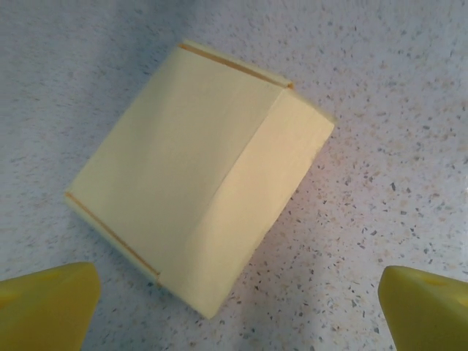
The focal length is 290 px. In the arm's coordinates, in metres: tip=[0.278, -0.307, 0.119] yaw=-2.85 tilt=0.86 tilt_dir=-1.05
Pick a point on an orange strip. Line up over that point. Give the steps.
Orange strip: pixel (69, 195)
Spot straight below the gripper: (279, 280)
Offset right in the picture: about -0.143 m
Offset up in the picture: about 0.056 m
Picture right, in the arm's axes = (cos(yaw), sin(yaw)) = (cos(-2.85), sin(-2.85)) = (-0.958, -0.287)
Picture up, in the arm's axes = (-sin(yaw), cos(yaw)) = (0.287, -0.958)
Move = offset right * picture right + offset up * picture up = -0.143 * (-0.958, -0.287) + 0.056 * (0.287, -0.958) = (0.153, -0.013) m
Target = tip + move = (0.278, -0.307) + (0.153, -0.013) = (0.431, -0.320) m
Length of the move = sqrt(0.153^2 + (-0.013)^2) = 0.154 m
Already lined up (within 0.02 m)? 0.154 >= 0.02, so no
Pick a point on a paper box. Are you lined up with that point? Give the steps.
Paper box: pixel (205, 159)
Spot straight below the gripper: (279, 280)
Offset right in the picture: about -0.038 m
Offset up in the picture: about 0.073 m
Picture right, in the arm's axes = (cos(yaw), sin(yaw)) = (cos(-2.85), sin(-2.85)) = (-0.958, -0.287)
Picture up, in the arm's axes = (-sin(yaw), cos(yaw)) = (0.287, -0.958)
Move = offset right * picture right + offset up * picture up = -0.038 * (-0.958, -0.287) + 0.073 * (0.287, -0.958) = (0.057, -0.059) m
Target = tip + move = (0.278, -0.307) + (0.057, -0.059) = (0.335, -0.366) m
Length of the move = sqrt(0.057^2 + (-0.059)^2) = 0.082 m
Lined up (within 0.02 m)? 0.082 >= 0.02, so no
